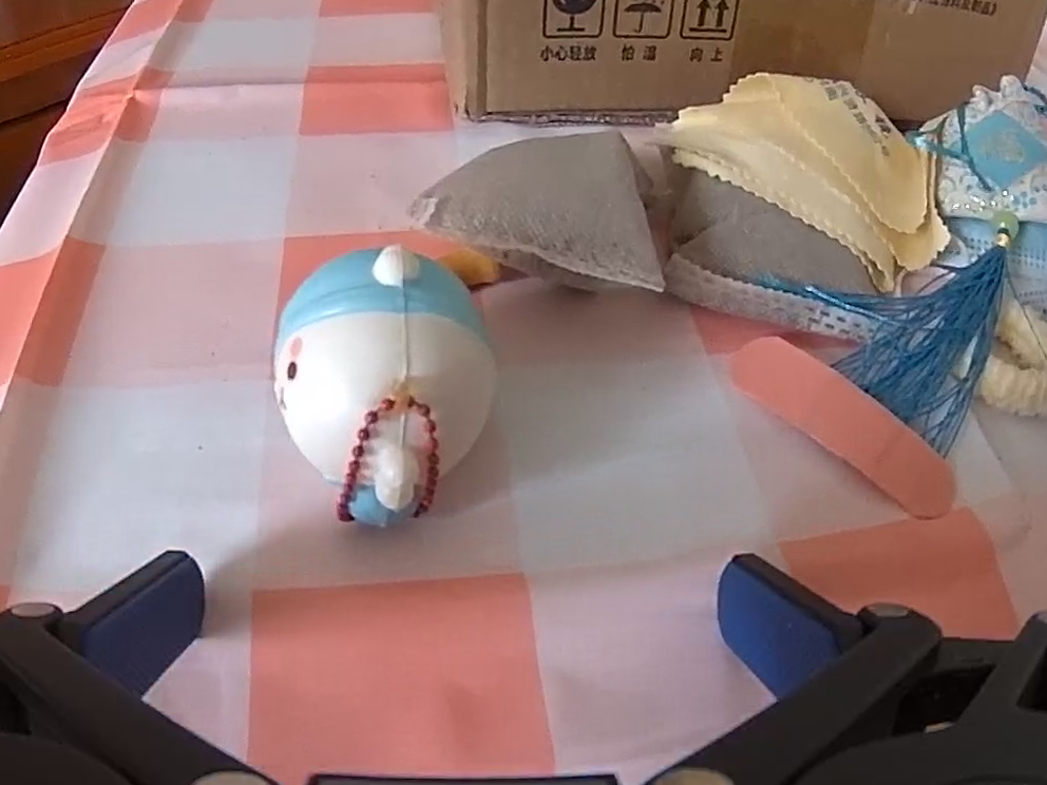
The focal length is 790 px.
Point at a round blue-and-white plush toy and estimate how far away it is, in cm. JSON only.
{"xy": [384, 385], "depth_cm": 13.6}
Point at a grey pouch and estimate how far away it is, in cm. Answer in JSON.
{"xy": [546, 222], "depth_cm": 18.2}
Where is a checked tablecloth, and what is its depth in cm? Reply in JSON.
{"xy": [387, 681], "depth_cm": 13.6}
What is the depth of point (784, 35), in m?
0.243
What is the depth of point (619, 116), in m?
0.264
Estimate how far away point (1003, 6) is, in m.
0.231
